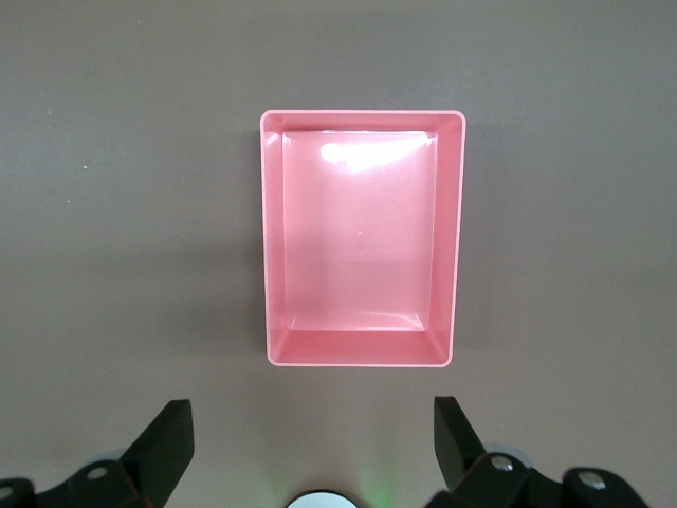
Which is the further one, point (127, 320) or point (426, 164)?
point (127, 320)

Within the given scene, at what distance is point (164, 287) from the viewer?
621mm

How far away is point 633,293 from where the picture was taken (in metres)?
0.611

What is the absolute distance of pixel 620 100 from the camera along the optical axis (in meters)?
0.556

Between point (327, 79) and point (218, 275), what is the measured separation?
0.323 m

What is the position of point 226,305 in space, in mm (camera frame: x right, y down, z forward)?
(-174, 76, 625)

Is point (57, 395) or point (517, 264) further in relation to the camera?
point (57, 395)

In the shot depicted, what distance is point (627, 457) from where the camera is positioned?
2.188 feet

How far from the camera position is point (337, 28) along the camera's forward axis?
54.5cm

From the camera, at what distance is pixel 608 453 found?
2.184 ft

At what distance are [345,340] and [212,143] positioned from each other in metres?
0.341

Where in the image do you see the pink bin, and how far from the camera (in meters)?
(274, 238), 0.553 meters

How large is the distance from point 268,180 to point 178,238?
192 mm

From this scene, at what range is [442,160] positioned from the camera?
556 mm

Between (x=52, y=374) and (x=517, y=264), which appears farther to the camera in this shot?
(x=52, y=374)

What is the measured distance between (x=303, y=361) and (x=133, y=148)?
38.4cm

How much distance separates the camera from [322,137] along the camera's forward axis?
0.574 m

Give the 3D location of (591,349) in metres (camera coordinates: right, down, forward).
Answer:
(0.389, 0.146, 0.630)
